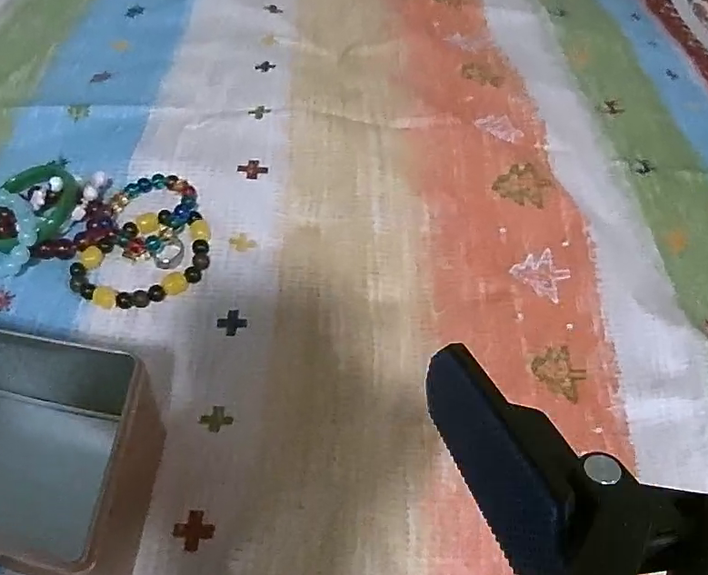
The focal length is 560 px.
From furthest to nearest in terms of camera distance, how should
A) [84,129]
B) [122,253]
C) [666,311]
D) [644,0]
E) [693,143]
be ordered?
[644,0] > [693,143] > [84,129] > [666,311] > [122,253]

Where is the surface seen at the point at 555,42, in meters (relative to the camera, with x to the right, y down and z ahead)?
(0.229, -0.246, 0.531)

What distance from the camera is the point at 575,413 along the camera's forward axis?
0.968ft

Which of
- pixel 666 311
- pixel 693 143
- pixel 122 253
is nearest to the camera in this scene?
pixel 122 253

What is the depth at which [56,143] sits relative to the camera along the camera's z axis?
364 mm

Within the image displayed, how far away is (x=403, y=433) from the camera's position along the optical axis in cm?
27.7

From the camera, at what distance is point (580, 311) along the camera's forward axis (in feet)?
1.107

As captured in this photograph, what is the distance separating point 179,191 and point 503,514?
31.0cm

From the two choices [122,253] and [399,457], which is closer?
[399,457]

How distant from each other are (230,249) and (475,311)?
0.495 feet

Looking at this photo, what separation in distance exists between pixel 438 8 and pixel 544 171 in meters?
0.247

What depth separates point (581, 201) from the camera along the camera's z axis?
39.3 centimetres

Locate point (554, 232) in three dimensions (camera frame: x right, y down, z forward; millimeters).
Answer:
(141, -33, 371)

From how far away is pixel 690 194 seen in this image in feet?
1.389

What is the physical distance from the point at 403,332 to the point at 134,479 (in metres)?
0.164

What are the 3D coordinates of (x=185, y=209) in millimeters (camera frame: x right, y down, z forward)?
(-104, -48, 335)

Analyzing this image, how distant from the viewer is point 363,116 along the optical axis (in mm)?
410

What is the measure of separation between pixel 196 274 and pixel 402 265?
0.400 feet

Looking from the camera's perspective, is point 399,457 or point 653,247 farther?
point 653,247

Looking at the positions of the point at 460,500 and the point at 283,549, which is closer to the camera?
the point at 283,549

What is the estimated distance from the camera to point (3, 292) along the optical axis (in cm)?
28.7

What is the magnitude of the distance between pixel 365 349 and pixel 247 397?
68 millimetres

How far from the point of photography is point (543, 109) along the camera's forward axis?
0.453m
